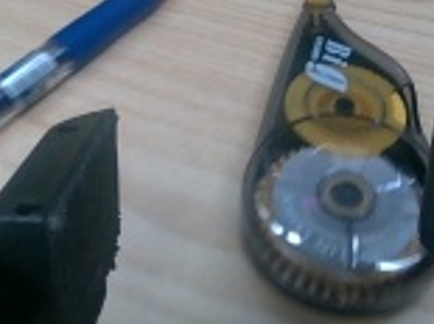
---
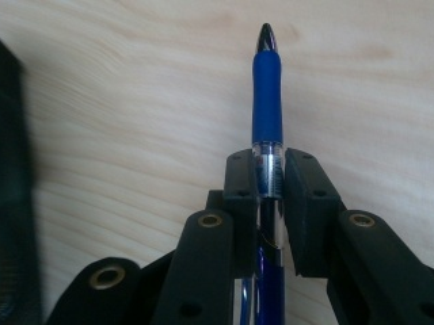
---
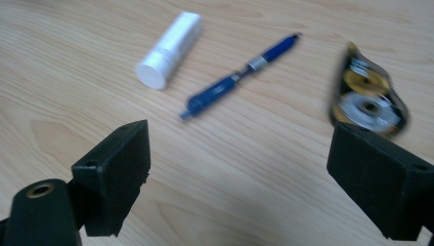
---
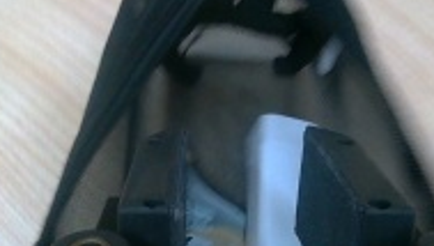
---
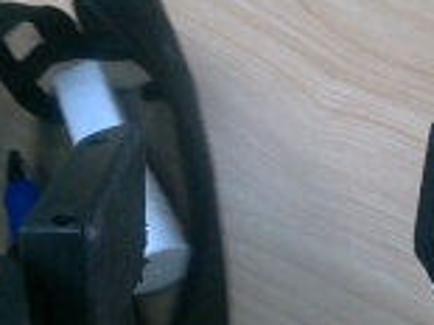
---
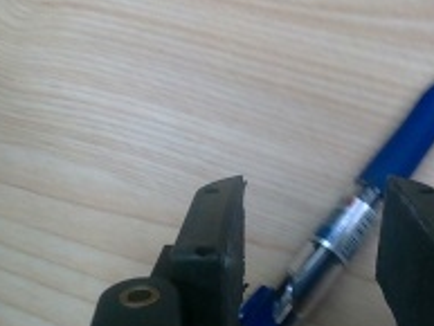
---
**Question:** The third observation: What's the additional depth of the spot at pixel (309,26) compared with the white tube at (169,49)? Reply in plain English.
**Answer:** Roughly 5.0 cm farther from the camera.

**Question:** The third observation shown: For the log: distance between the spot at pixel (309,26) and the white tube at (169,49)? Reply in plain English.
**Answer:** About 15.4 cm, straight-line.

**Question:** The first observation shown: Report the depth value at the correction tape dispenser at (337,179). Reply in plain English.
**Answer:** 14.2 cm, roughly.

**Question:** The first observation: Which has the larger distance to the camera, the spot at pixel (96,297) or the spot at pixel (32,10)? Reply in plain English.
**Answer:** The spot at pixel (32,10) is further away.

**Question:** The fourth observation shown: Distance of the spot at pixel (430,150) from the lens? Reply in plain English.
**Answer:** 19.3 cm from the camera.

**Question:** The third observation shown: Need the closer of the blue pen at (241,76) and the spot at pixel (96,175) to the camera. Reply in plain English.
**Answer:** Should be the spot at pixel (96,175).

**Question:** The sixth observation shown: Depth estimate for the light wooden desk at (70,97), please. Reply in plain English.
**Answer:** Its depth is about 15.6 cm.

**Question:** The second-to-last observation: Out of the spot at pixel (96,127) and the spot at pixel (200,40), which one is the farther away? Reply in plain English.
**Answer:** The farther one is the spot at pixel (200,40).

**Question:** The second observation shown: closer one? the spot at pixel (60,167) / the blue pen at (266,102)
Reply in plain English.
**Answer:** The blue pen at (266,102), it seems.

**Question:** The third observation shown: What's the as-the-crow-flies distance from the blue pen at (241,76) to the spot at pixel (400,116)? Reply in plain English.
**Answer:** Around 11.7 cm.

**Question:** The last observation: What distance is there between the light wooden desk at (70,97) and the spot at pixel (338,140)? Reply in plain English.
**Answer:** Looks like 8.2 cm.

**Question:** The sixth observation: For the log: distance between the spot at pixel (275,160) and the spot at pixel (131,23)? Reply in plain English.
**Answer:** About 6.8 cm.

